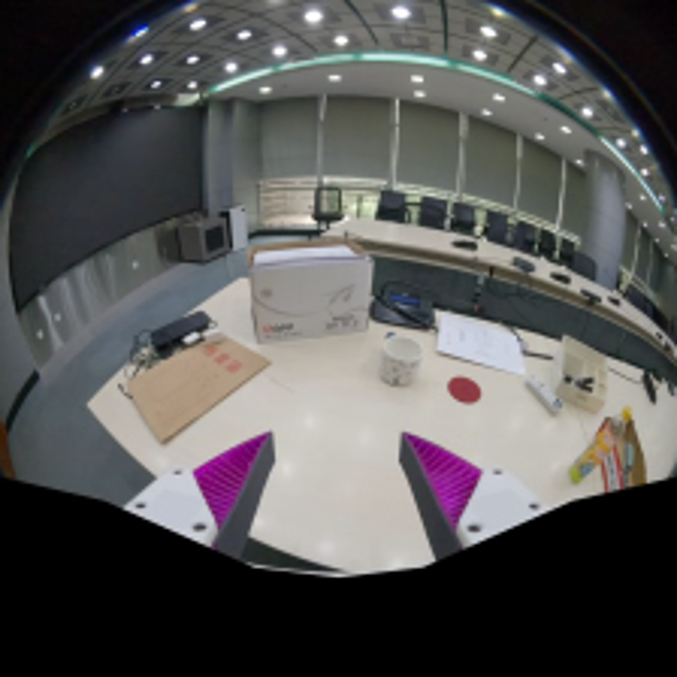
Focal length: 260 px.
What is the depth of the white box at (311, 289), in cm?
67.6
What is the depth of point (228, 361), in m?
0.636
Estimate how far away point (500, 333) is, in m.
0.777
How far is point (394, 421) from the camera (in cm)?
51.2
